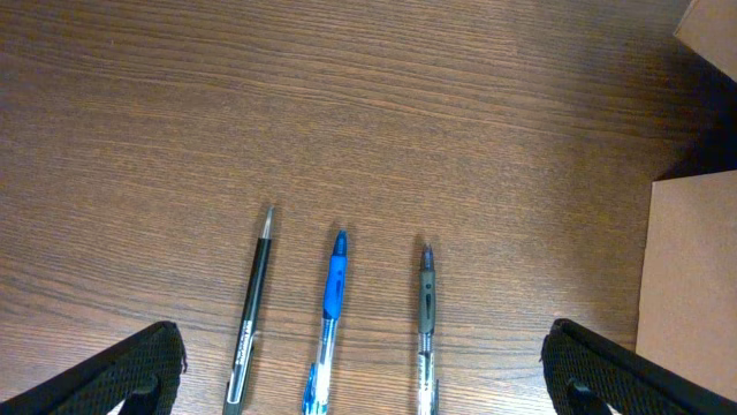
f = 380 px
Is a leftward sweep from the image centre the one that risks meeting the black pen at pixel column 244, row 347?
yes

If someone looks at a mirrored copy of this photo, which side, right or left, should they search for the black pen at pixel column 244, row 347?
right

